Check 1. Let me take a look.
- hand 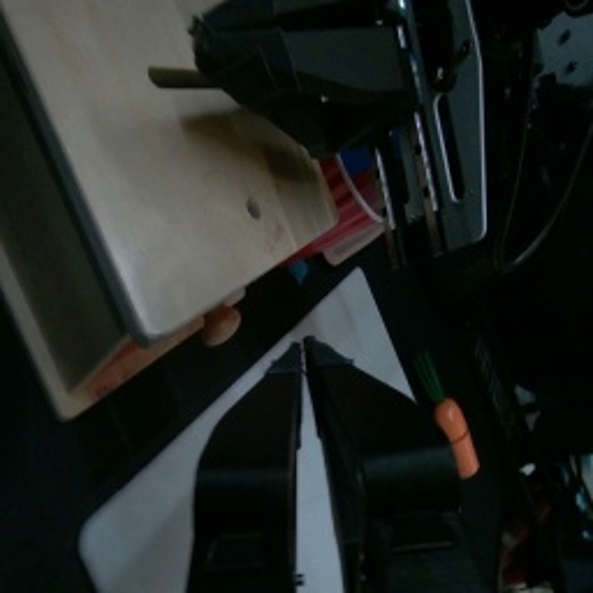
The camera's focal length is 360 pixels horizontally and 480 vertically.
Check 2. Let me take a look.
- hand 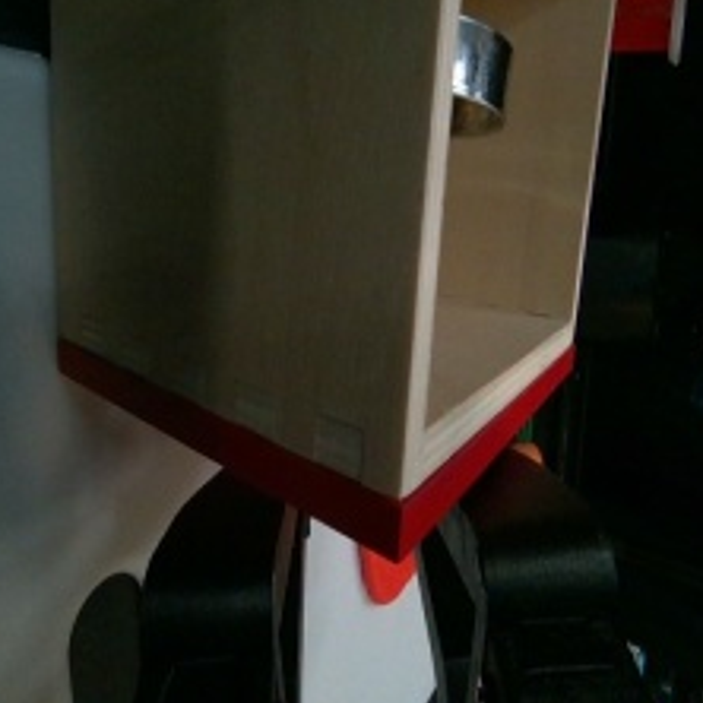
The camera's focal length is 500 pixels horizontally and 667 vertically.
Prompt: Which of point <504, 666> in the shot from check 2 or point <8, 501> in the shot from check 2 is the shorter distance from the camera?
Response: Point <504, 666> in the shot from check 2

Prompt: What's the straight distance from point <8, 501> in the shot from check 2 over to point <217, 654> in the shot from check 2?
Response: About 66 millimeters

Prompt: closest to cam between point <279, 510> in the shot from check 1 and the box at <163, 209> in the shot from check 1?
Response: Point <279, 510> in the shot from check 1

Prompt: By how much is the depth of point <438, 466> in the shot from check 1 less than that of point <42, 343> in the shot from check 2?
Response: 34 millimeters

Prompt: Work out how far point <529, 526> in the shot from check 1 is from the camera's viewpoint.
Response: About 487 millimeters

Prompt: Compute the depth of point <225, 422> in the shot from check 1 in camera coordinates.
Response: About 88 millimeters

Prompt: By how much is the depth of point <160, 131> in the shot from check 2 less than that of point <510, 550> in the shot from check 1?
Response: 383 millimeters

